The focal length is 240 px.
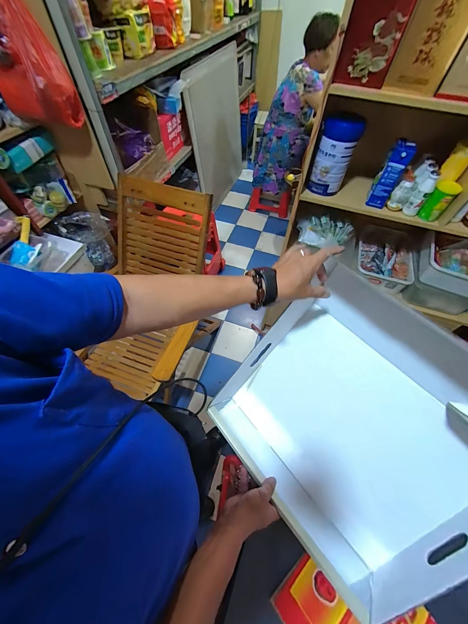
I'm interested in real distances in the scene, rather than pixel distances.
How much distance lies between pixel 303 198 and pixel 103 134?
2.875 ft

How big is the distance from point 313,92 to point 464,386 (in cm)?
186.4

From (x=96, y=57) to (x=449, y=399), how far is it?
154.6cm

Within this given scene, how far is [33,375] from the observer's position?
0.218 meters

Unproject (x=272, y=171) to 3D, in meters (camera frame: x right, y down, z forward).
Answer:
(0.307, -1.115, 1.929)

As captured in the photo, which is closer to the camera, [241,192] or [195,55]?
[195,55]

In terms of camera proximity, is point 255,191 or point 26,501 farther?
point 255,191

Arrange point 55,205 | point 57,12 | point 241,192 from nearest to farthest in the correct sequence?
point 57,12
point 55,205
point 241,192

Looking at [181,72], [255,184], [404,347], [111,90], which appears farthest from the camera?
[255,184]

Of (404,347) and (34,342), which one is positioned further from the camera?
(404,347)

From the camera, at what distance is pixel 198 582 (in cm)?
32.6

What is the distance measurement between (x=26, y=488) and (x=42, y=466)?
17 millimetres

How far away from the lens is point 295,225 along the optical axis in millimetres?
1082

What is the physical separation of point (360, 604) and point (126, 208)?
4.479ft

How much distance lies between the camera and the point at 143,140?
49.42 inches

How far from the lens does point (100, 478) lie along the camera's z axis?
0.753ft

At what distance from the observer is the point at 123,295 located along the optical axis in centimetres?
32.4

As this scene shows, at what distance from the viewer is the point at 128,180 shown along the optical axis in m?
1.047

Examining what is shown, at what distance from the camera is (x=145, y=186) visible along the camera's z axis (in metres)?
1.057

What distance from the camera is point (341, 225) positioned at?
3.302 ft

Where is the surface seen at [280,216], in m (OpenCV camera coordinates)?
(0.418, -0.852, 2.174)

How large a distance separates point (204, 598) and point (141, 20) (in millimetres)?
1836

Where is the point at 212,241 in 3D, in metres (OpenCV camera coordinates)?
(-0.138, -0.460, 1.576)
